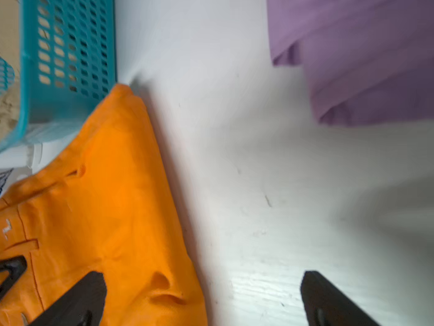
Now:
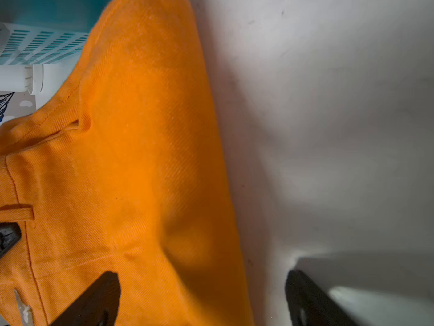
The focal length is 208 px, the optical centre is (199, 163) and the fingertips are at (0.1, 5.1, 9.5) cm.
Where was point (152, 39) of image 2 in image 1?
[126, 120]
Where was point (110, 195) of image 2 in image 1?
[99, 219]
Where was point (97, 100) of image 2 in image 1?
[93, 153]
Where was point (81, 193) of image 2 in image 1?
[76, 223]
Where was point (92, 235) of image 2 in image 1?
[86, 252]
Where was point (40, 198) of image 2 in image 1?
[43, 232]
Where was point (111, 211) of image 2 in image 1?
[100, 230]
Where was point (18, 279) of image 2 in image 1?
[25, 302]
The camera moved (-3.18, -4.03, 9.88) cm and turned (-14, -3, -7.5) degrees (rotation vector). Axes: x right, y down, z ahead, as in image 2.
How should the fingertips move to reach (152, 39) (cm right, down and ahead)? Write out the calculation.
Match in image 1: (126, 120)
Lens distortion: small, but non-square pixels can throw off triangulation
Estimated depth ≈ 9.2 cm
Right of the camera ≈ -2.1 cm
Down from the camera ≈ -5.1 cm
Offset = (right, down, depth) - fingertips = (-2.1, -5.1, 9.2) - (0.1, 5.1, 9.5) = (-2.2, -10.2, -0.3) cm
Would the fingertips close on that exact spot? no
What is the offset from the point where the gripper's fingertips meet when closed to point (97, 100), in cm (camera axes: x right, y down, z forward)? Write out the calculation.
Match in image 1: (93, 153)
Lens distortion: small, but non-square pixels can throw off triangulation
Estimated depth ≈ 13.0 cm
Right of the camera ≈ -6.4 cm
Down from the camera ≈ -3.7 cm
Offset = (right, down, depth) - fingertips = (-6.4, -3.7, 13.0) - (0.1, 5.1, 9.5) = (-6.5, -8.8, 3.5) cm
Would the fingertips close on that exact spot? no
